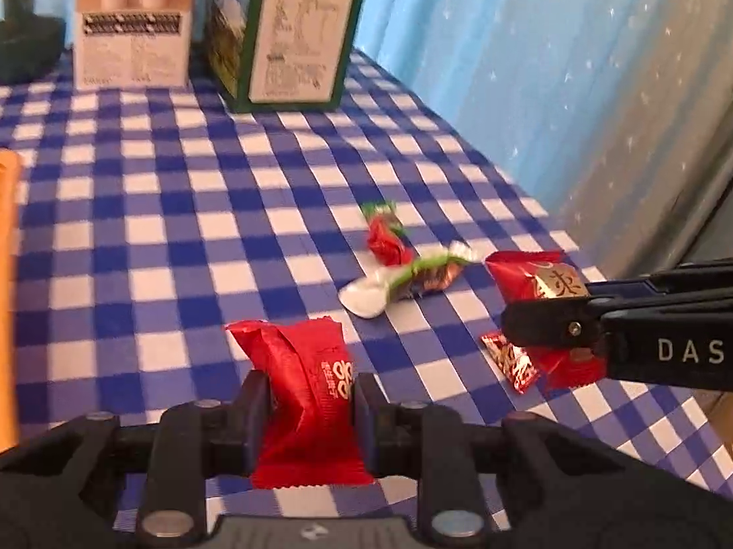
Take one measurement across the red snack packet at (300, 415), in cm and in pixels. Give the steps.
Physical span ≈ 5.2 cm
Opposite edges: (286, 325), (312, 484)
Span in pixels = √((312 - 286)² + (484 - 325)²) = 161 px
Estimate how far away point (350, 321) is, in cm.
33.3
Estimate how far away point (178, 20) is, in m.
0.485
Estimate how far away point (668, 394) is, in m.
0.328
